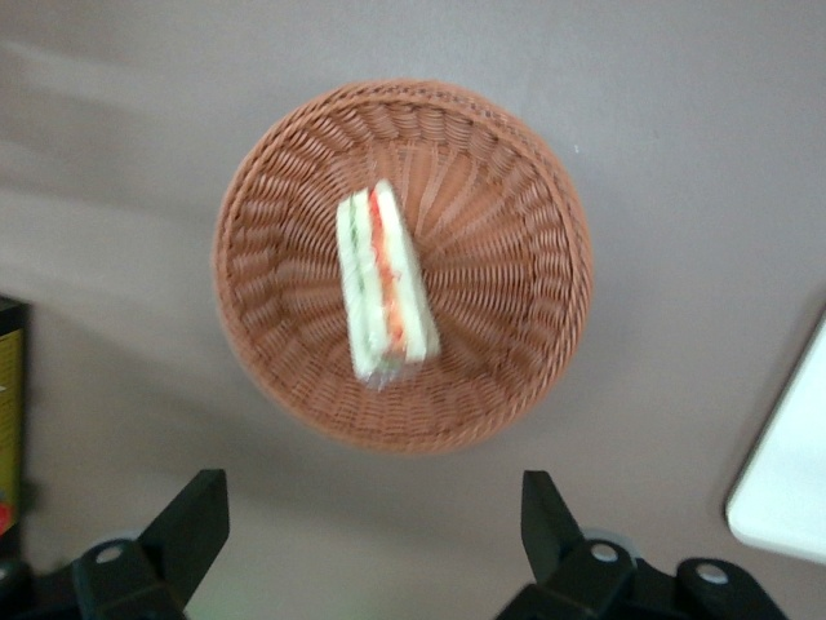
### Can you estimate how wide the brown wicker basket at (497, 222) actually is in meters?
0.287 m.

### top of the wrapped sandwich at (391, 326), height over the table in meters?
0.116 m.

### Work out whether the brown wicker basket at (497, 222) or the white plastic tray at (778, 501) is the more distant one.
The white plastic tray.

